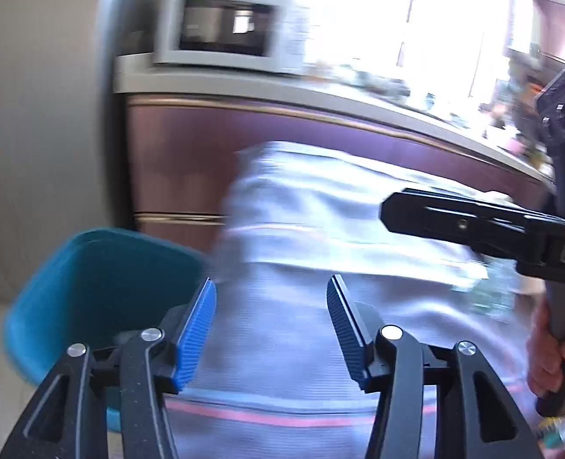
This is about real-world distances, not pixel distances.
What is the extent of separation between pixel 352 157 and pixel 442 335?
0.315 meters

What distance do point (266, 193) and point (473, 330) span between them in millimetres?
242

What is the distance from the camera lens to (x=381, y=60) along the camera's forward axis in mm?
1152

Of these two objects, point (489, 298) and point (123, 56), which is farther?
point (123, 56)

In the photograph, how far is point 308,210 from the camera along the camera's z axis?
26.1cm

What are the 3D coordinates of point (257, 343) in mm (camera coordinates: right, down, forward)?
(-14, 65, 142)

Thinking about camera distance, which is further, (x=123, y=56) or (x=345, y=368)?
(x=123, y=56)

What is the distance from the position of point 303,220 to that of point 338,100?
464 millimetres

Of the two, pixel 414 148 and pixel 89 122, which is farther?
pixel 414 148

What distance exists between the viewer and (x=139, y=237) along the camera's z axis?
25.4 centimetres

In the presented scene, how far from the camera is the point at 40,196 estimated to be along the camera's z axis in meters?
0.435

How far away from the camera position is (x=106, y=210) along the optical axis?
1.722 ft

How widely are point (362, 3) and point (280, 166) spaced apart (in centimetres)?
128.3

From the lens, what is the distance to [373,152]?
0.694 metres

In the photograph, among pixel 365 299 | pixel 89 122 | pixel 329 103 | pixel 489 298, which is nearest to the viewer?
pixel 365 299

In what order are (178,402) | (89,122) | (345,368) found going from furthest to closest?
(89,122), (345,368), (178,402)

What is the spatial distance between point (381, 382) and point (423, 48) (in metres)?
1.745

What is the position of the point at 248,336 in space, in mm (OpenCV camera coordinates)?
(-19, 62, 145)

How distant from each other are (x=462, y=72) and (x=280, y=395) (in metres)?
2.060

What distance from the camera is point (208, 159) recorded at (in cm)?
60.2

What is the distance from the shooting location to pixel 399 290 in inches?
7.67

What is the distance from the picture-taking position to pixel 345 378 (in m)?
0.134

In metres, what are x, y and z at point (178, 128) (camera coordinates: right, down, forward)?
(-0.232, -0.226, 0.536)
